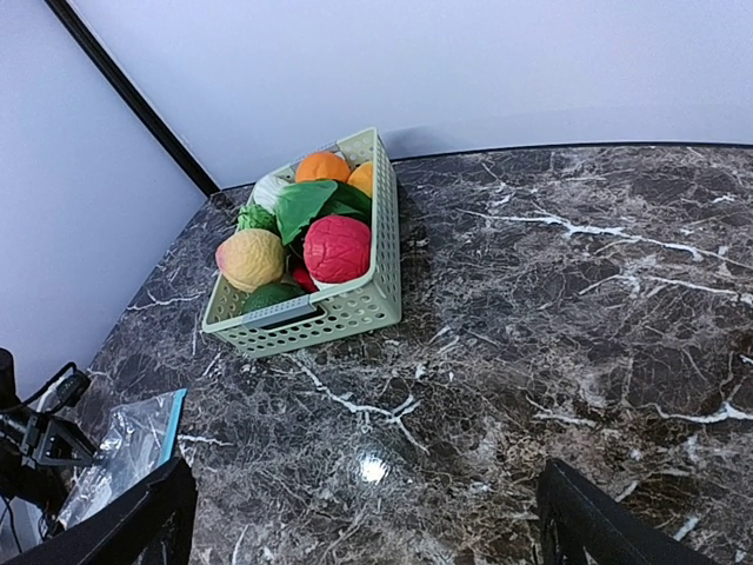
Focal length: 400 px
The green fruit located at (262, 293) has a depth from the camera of 42 centimeters.
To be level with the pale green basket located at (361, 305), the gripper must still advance 27 centimeters.
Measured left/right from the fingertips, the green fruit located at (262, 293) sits 11 centimeters left.
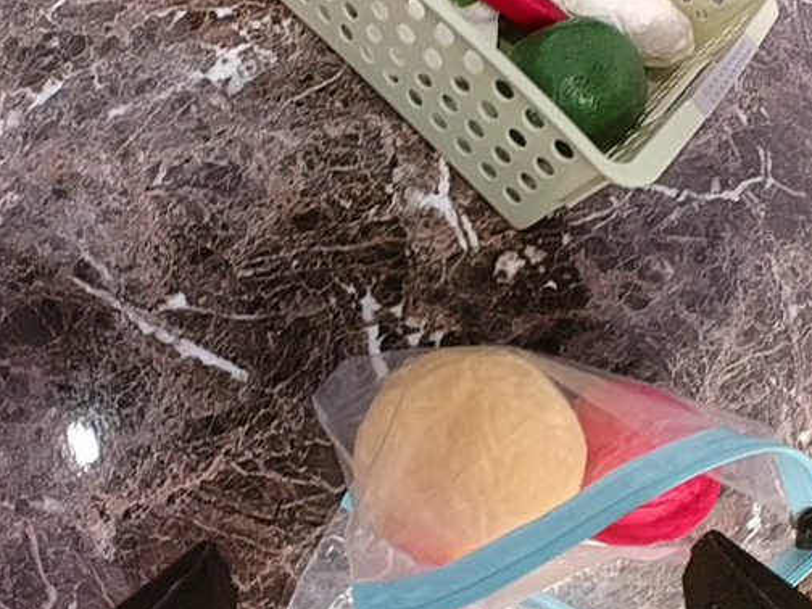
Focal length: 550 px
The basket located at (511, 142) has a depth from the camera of 20 centimeters.
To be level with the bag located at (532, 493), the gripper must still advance 4 centimeters.
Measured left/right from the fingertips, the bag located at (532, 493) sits 2 centimeters right.
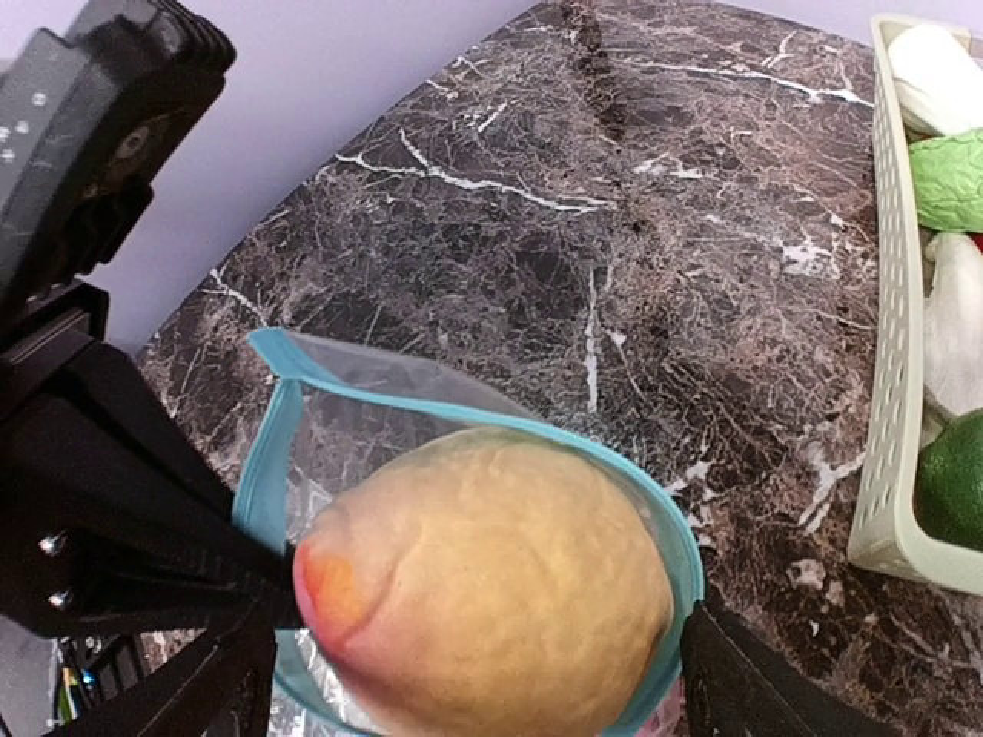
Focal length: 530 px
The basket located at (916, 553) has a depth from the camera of 10 centimeters.
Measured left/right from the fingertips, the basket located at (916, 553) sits 11 centimeters right.
